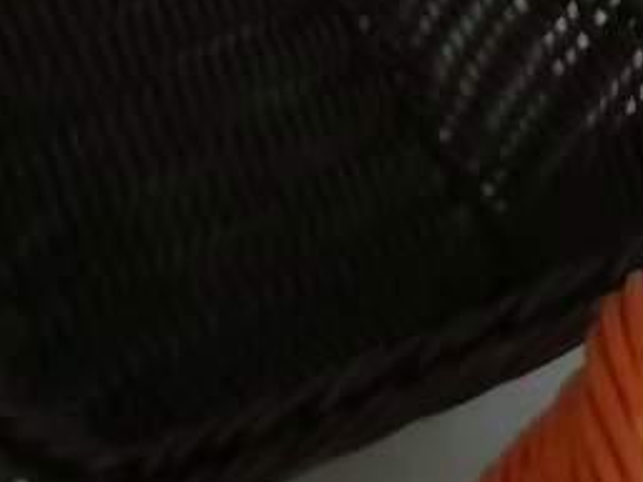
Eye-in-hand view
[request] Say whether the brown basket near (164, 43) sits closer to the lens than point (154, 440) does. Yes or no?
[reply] no
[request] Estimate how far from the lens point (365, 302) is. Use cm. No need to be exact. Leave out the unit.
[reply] 42
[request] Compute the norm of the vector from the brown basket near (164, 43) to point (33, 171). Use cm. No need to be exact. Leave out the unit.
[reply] 6
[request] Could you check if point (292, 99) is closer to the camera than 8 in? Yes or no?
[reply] no
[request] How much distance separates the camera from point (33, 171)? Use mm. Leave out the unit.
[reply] 409
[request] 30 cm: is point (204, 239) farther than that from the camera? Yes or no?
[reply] yes
